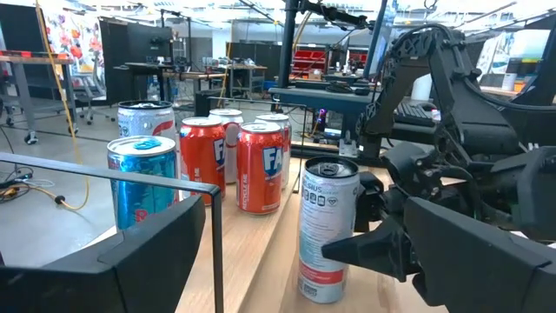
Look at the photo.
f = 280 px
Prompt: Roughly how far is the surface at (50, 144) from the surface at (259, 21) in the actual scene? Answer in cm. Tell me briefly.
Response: About 342.6 cm, straight-line.

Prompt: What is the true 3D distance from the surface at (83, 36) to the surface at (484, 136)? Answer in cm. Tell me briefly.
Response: roughly 543.3 cm

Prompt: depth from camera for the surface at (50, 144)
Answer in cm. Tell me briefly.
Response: 345.4 cm or so.

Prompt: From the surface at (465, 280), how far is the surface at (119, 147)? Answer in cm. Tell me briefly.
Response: Somewhere around 24.0 cm.

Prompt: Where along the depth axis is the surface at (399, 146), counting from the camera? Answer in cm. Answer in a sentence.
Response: The depth is 29.9 cm.

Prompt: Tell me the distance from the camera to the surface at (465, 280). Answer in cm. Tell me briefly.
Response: 7.8 cm.

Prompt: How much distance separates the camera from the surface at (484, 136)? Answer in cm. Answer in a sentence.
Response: It's roughly 30.8 cm from the lens.

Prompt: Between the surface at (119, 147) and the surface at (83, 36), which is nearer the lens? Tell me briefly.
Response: The surface at (119, 147), it seems.

